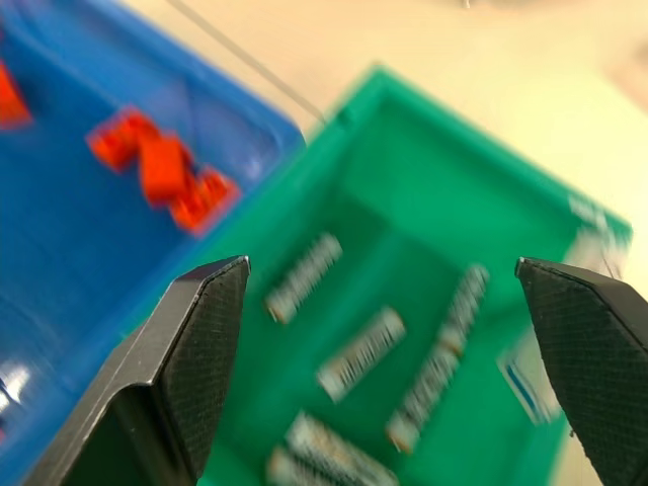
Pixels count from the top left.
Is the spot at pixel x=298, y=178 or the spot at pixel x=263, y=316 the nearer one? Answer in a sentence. In this photo, of the spot at pixel x=298, y=178 and the spot at pixel x=263, y=316, the one closer to the camera is the spot at pixel x=298, y=178.
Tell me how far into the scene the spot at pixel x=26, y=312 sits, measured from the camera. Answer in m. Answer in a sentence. The spot at pixel x=26, y=312 appears at a camera distance of 0.200 m.
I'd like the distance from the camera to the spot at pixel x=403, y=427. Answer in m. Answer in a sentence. The spot at pixel x=403, y=427 has a depth from the camera of 0.203 m.
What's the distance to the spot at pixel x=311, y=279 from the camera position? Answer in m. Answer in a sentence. The spot at pixel x=311, y=279 appears at a camera distance of 0.225 m.
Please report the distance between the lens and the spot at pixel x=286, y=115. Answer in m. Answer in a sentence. The estimated depth of the spot at pixel x=286, y=115 from the camera is 0.230 m.
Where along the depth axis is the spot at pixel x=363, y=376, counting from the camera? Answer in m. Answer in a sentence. The camera is separated from the spot at pixel x=363, y=376 by 0.213 m.
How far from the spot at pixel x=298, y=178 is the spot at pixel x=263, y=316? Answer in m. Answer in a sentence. The 3D distance between the spot at pixel x=263, y=316 and the spot at pixel x=298, y=178 comes to 0.084 m.
